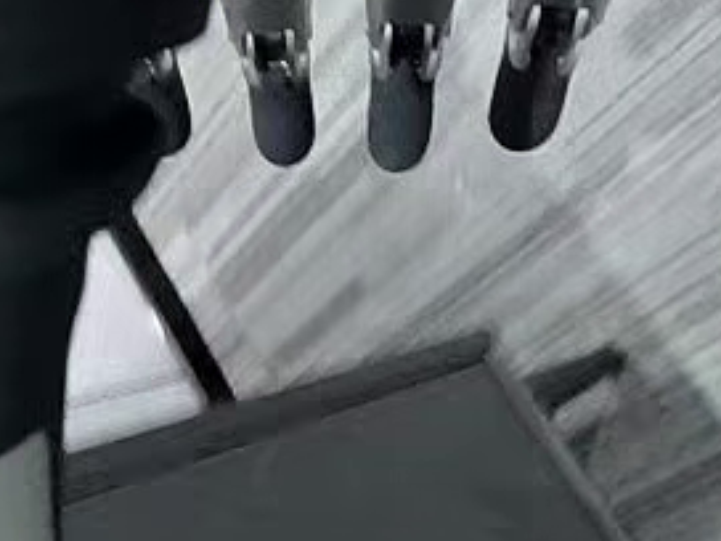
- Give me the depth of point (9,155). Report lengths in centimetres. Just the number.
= 6
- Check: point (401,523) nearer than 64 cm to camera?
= yes
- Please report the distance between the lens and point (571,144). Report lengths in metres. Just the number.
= 0.67
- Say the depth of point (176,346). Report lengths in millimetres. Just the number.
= 925
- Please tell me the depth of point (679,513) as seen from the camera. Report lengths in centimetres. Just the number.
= 66
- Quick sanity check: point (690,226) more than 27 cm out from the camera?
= yes
